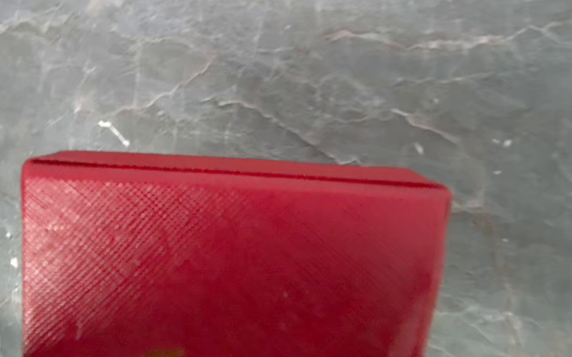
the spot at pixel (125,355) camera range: 86 millimetres
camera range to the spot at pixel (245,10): 162 millimetres
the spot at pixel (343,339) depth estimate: 90 millimetres
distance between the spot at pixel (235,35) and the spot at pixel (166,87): 33 millimetres
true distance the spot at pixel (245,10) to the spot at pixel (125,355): 122 millimetres
